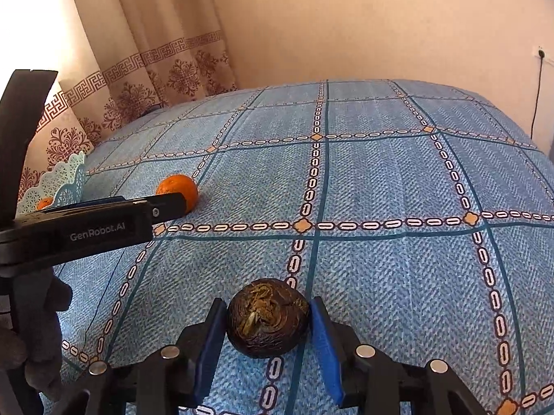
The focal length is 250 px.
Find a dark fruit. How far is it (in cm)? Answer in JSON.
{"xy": [268, 318], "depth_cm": 10.7}
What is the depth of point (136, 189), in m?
0.27
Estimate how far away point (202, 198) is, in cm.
22.6
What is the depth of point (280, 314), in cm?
10.9
